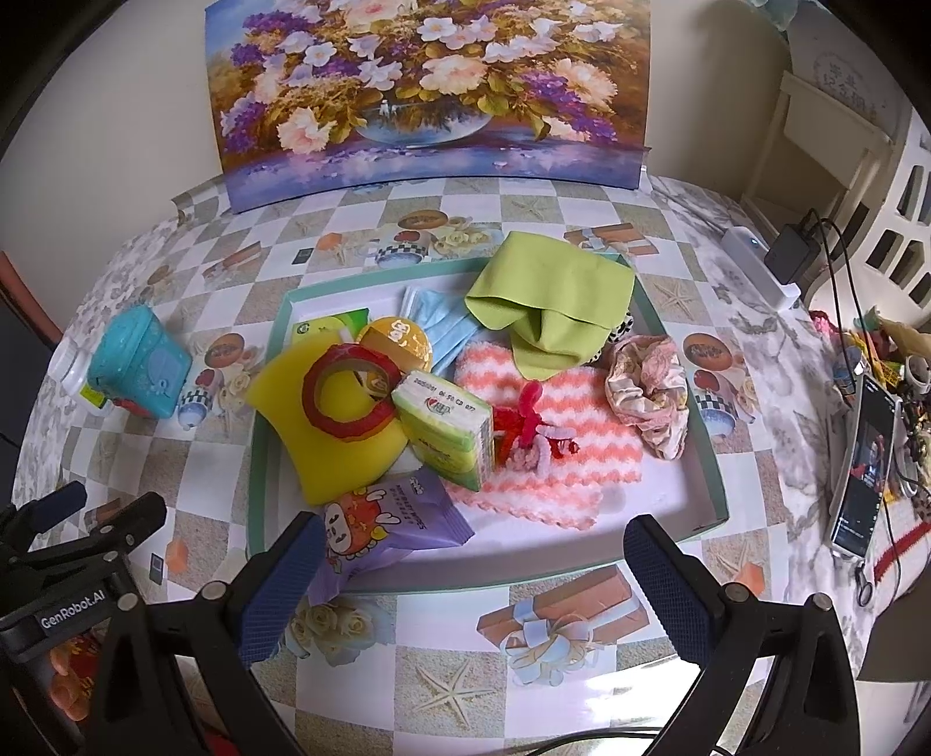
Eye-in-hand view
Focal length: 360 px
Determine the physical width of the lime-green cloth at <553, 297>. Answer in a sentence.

I'd put it at 0.087 meters.

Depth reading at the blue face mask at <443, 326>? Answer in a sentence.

I'd estimate 0.235 meters.

